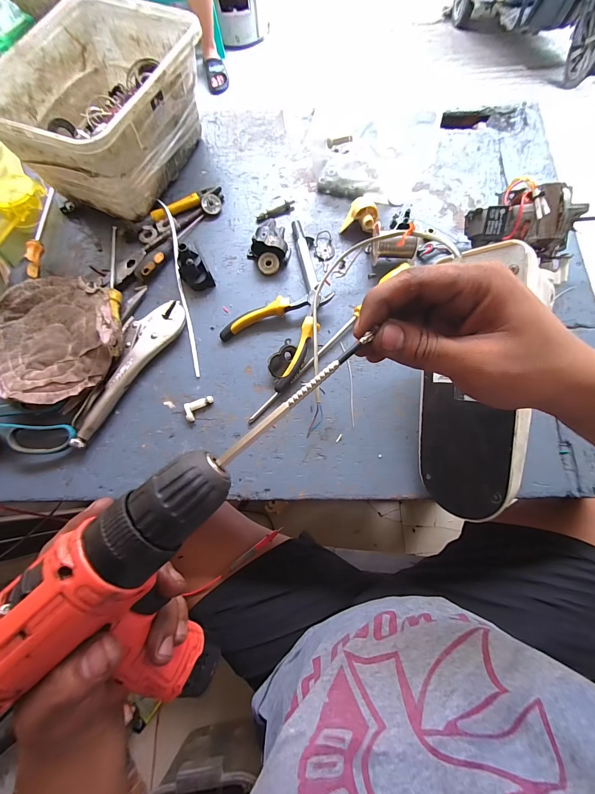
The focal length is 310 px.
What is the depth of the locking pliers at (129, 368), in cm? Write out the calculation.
Opposite edges: (184, 309), (70, 444)
True span across the view ≈ 23.2 cm
Span in the image = sqrt((184 - 70)^2 + (444 - 309)^2) = 177 px
Distance from the camera = focal length * true span / span in the image = 310 * 23.2 / 177 = 40.6 cm
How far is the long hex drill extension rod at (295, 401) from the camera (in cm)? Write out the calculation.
Opposite edges: (217, 466), (374, 335)
True span across the view ≈ 12.3 cm
Span in the image = sqrt((374 - 217)^2 + (466 - 335)^2) = 204 px
Distance from the camera = focal length * true span / span in the image = 310 * 12.3 / 204 = 18.7 cm
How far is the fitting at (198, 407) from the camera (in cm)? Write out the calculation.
Opposite edges: (184, 411), (214, 401)
True span across the view ≈ 4.0 cm
Span in the image = sqrt((214 - 184)^2 + (411 - 401)^2) = 32 px
Distance from the camera = focal length * true span / span in the image = 310 * 4.0 / 32 = 38.8 cm
